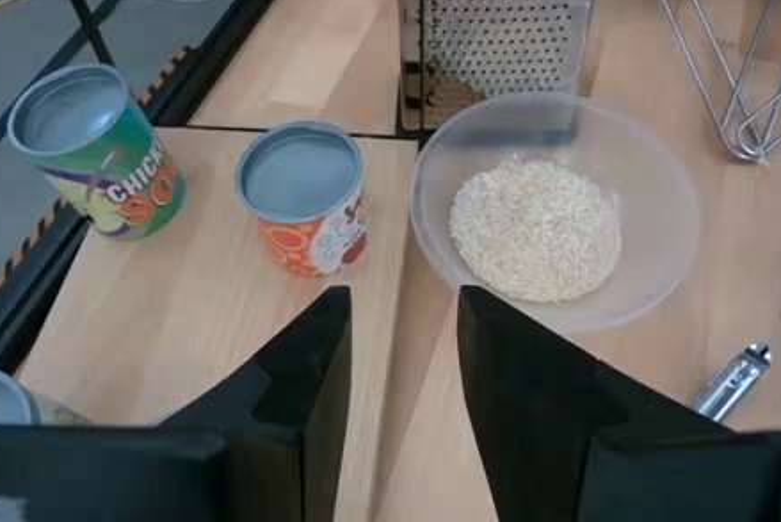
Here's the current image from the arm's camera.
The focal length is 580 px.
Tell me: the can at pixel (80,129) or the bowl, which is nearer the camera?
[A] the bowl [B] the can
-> [B]
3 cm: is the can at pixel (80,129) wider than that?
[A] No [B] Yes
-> [B]
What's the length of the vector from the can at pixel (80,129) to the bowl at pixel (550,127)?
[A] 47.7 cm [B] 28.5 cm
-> [B]
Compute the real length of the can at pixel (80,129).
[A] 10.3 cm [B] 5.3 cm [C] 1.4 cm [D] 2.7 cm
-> [A]
